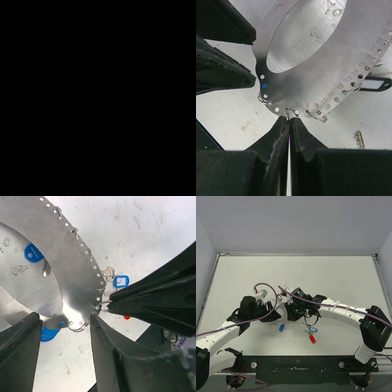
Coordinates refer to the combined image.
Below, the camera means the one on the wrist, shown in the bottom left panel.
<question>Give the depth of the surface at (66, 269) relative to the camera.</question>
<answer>Approx. 7.1in</answer>
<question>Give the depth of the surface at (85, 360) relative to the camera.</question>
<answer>Approx. 11.2in</answer>
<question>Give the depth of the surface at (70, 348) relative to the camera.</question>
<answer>Approx. 10.2in</answer>
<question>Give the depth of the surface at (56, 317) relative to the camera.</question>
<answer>Approx. 7.1in</answer>
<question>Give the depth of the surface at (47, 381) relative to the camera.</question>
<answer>Approx. 9.1in</answer>
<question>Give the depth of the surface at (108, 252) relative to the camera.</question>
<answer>Approx. 12.2in</answer>
